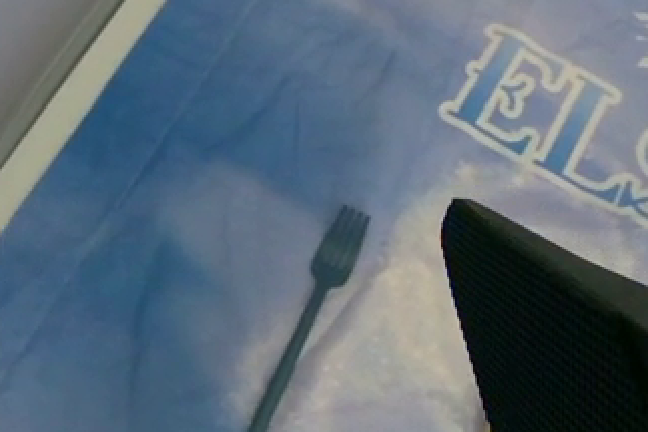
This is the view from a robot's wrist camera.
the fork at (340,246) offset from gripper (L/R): 7.0cm to the right.
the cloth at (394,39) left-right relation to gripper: Right.
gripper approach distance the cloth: 28.5cm.
